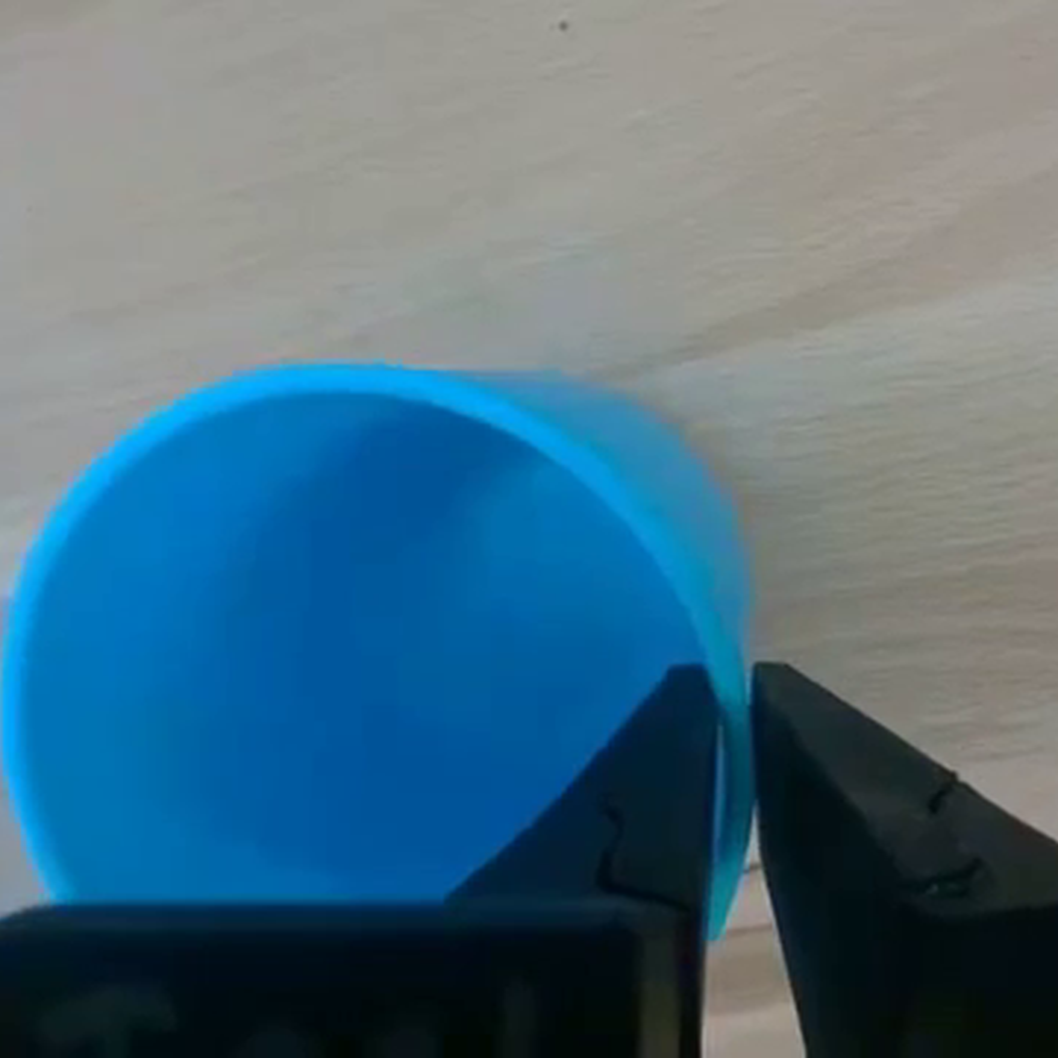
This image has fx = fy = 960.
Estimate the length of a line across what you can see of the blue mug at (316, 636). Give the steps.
Actual size ≈ 7.8 cm
Edges: (10, 621), (744, 659)
Size in pixels = sqrt((744 - 10)^2 + (659 - 621)^2) = 735 px
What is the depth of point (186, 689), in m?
0.125
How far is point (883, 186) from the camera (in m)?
0.173
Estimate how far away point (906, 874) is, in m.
0.061
